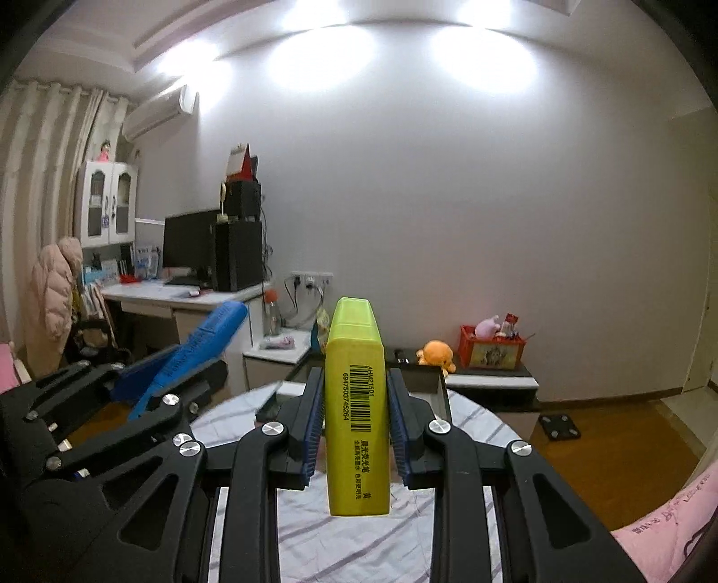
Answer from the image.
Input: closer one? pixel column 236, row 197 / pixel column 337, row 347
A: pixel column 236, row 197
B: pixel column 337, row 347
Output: B
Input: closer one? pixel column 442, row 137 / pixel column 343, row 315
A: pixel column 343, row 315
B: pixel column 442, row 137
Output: A
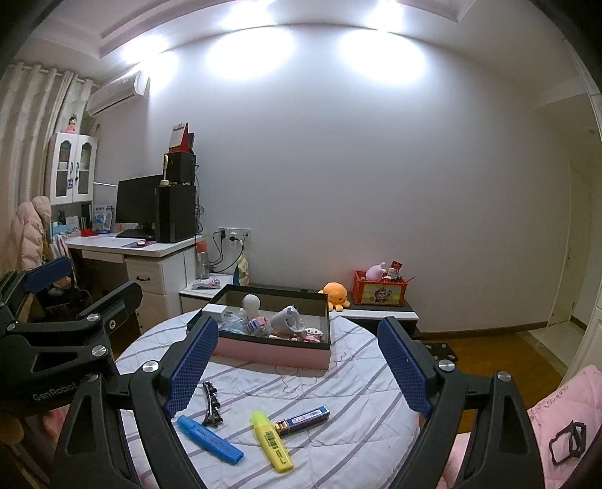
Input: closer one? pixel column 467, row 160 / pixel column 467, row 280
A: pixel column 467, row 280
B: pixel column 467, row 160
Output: B
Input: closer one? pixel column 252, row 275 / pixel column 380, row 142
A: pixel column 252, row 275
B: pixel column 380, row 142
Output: B
